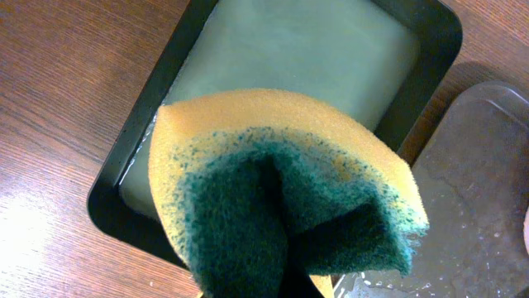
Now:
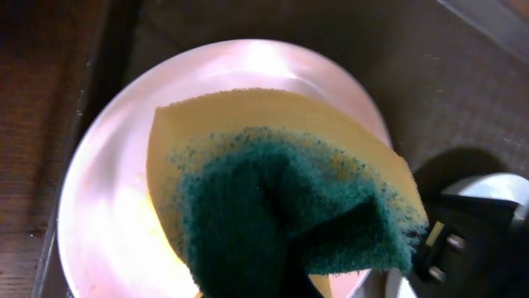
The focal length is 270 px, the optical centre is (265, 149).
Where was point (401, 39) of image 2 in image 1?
out of view
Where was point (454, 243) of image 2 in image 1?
out of view
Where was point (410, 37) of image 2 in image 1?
out of view
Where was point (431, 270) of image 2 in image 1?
out of view
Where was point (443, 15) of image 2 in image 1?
out of view
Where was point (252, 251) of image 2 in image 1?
on the gripper
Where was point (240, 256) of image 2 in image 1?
on the gripper
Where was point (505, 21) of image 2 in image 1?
out of view
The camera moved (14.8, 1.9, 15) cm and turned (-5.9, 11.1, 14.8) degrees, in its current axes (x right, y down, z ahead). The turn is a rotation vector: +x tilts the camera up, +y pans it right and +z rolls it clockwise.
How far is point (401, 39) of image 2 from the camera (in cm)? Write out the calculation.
Match in image 1: out of view, so can't triangulate
Depth by eye ≈ 18.6 cm
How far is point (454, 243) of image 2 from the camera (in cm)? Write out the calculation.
Match in image 1: out of view, so can't triangulate
Depth by eye ≈ 13.8 cm
